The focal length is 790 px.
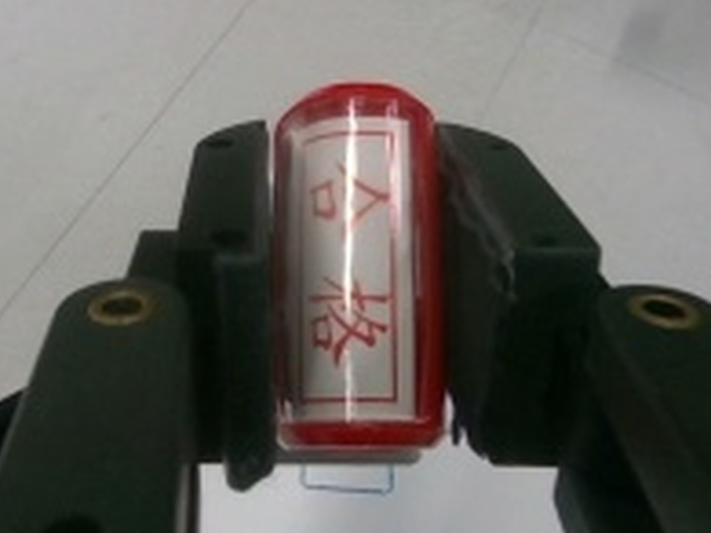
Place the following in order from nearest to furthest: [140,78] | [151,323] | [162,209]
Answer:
[151,323], [162,209], [140,78]

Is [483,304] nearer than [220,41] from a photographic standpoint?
Yes

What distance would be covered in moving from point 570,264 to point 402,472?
0.449 ft

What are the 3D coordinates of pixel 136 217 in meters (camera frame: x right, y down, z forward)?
(-0.066, -0.015, 0.234)

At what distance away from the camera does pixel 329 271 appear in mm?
101

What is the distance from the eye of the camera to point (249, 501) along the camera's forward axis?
200 millimetres

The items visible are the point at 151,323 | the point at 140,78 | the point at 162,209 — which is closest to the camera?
the point at 151,323

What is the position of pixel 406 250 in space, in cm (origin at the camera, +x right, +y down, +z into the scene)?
(0.6, -0.2, 10.3)

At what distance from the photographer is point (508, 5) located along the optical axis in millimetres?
298

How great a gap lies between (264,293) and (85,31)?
214 millimetres

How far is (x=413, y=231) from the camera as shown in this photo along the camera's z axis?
10.3 centimetres

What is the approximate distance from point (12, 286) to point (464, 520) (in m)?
0.14

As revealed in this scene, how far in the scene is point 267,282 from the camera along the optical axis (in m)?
0.09

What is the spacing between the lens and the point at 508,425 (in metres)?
0.09

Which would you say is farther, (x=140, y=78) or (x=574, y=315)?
(x=140, y=78)

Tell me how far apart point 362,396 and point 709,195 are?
0.21 meters

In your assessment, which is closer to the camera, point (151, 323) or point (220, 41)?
point (151, 323)

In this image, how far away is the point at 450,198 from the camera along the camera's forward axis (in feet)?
0.34

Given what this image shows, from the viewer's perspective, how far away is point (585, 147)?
27.1cm

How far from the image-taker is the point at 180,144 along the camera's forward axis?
24.8 cm

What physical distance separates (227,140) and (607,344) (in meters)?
0.06

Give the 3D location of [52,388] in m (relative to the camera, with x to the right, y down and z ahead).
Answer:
(-0.026, 0.011, 0.066)

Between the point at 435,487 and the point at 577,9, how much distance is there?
19.0 centimetres
